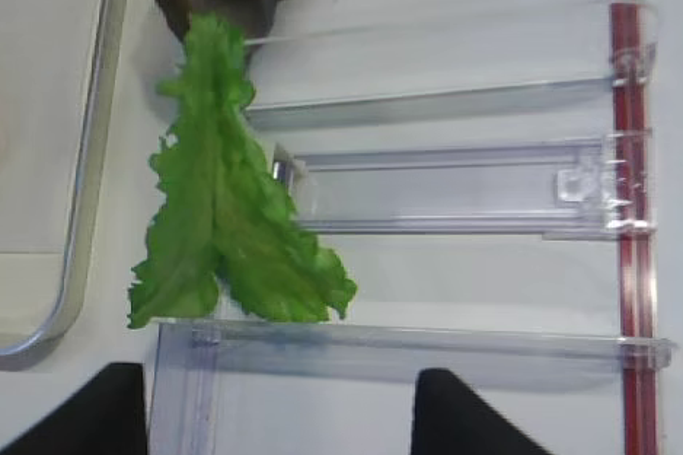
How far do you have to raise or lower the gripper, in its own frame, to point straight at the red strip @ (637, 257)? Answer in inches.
1.0 inches down
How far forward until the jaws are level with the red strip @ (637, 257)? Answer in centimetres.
~12.9 centimetres
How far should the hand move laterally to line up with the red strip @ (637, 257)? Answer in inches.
4.9 inches right
